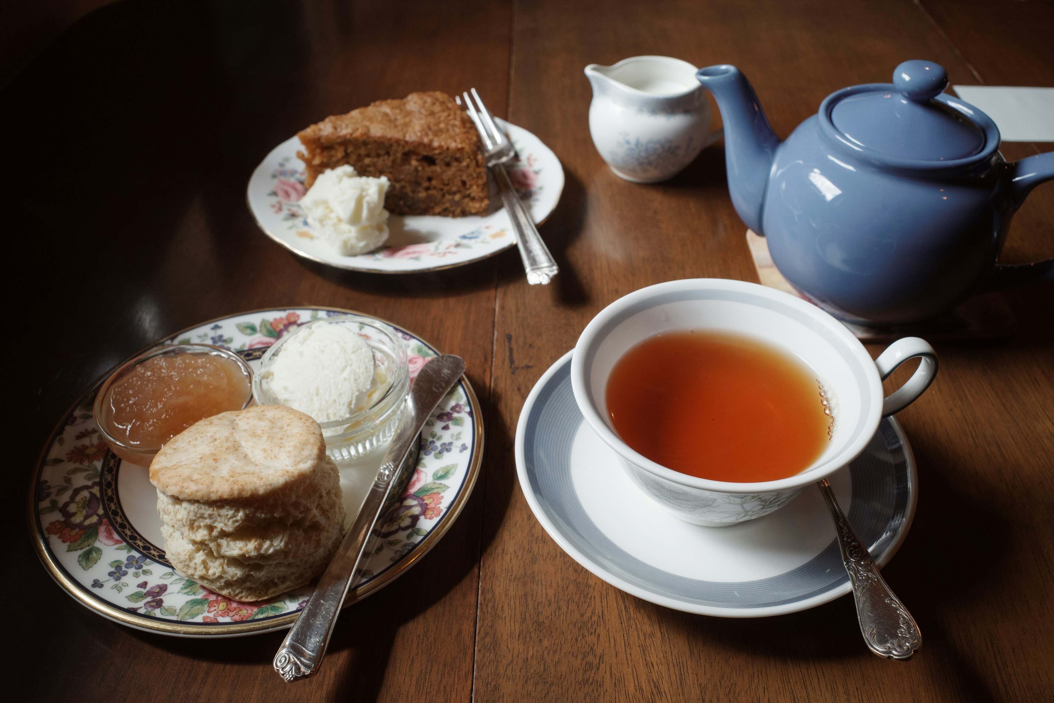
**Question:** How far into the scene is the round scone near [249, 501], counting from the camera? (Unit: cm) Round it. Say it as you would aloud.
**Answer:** twenty-six centimetres

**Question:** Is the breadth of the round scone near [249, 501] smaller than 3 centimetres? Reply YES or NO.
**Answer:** NO

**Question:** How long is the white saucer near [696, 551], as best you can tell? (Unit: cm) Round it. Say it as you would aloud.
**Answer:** fourteen centimetres

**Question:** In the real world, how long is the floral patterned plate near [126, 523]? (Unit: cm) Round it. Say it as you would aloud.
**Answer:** eighteen centimetres

